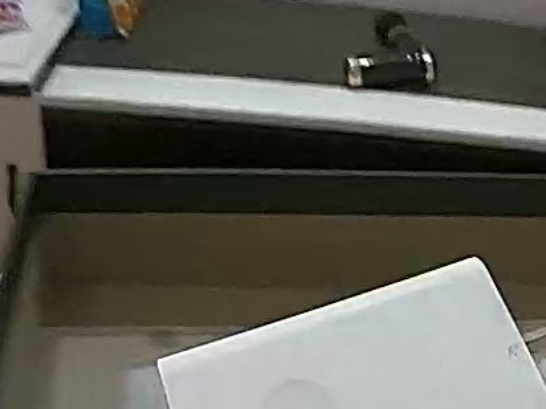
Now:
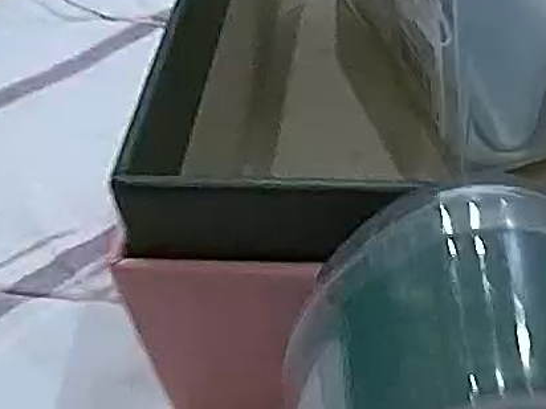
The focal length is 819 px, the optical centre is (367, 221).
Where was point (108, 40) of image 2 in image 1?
out of view
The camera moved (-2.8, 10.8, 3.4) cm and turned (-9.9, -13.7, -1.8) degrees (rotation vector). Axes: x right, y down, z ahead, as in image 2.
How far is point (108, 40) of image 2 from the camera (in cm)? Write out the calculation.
In image 1: out of view, so can't triangulate
Depth by eye ≈ 21.6 cm
